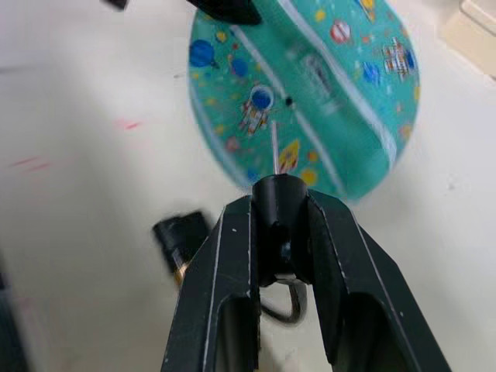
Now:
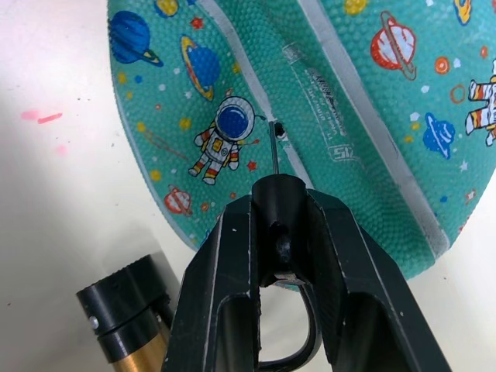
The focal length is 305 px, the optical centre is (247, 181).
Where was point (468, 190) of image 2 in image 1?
[399, 112]
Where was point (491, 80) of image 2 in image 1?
[393, 46]
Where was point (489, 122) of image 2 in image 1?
[400, 71]
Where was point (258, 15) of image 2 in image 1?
[268, 37]
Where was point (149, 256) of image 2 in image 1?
[201, 214]
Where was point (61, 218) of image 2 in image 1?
[141, 188]
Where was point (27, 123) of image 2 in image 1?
[119, 129]
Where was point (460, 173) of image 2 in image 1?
[391, 102]
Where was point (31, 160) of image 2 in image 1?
[122, 151]
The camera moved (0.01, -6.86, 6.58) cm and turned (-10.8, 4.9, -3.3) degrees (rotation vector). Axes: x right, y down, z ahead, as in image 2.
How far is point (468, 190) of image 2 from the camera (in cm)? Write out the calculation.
Same point in image 1: (399, 112)
Lens distortion: small
Without the rotation = (399, 112) rotated by (10.8, -4.9, 3.3) degrees = (381, 61)
Parallax in y = 61 − 190 = -129 px
Pixels from centre = 61 − 181 = -120 px
Depth = (focal length × move down − pixels from centre × move ahead) ÷ parallax = (305 × (-6.86) − (-120) × 6.58) ÷ (-129) = (-2092.3 − (-789.6)) ÷ (-129) = -1302.7 ÷ (-129) = 10.1 cm
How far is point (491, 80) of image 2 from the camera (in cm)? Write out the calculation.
Same point in image 1: (393, 46)
Lens distortion: small
Without the rotation = (393, 46) rotated by (10.8, -4.9, 3.3) degrees = (385, -14)
Parallax in x = 385 − 491 = -106 px
Pixels from centre = 385 − 247 = 138 px
Depth = (focal length × move right − pixels from centre × move ahead) ÷ parallax = (305 × 0.01 − 138 × 6.58) ÷ (-106) = (3.05 − 908.04) ÷ (-106) = -904.99 ÷ (-106) = 8.5 cm
